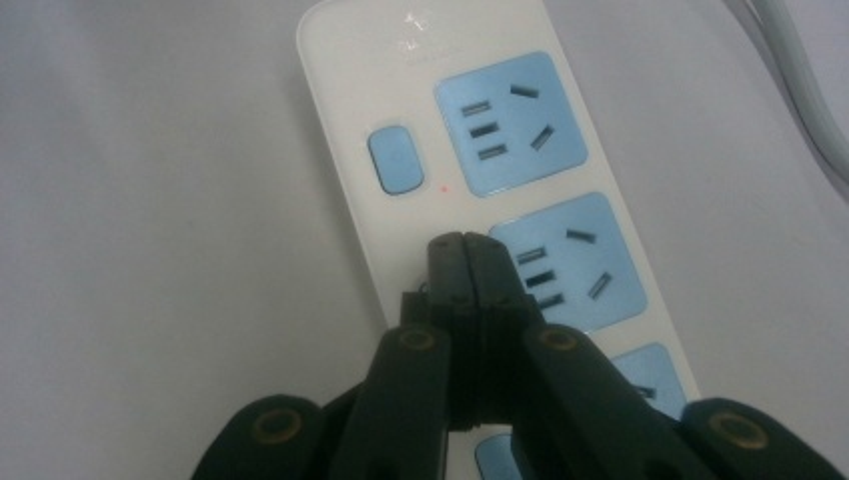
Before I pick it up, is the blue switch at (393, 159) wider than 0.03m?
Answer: No
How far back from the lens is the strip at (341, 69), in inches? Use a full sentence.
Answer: The distance from the camera to the strip at (341, 69) is 4.6in.
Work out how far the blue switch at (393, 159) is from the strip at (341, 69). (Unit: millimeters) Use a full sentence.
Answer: A string stretched from the blue switch at (393, 159) to the strip at (341, 69) would measure 29mm.
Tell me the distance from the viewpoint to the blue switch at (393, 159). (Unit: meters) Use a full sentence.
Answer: The blue switch at (393, 159) has a depth from the camera of 0.115m.
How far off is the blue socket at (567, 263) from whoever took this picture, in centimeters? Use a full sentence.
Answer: Looking through the camera, the blue socket at (567, 263) is about 11.3cm away.
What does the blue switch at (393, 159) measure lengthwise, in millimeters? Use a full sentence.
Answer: The overall length of the blue switch at (393, 159) works out to 18mm.
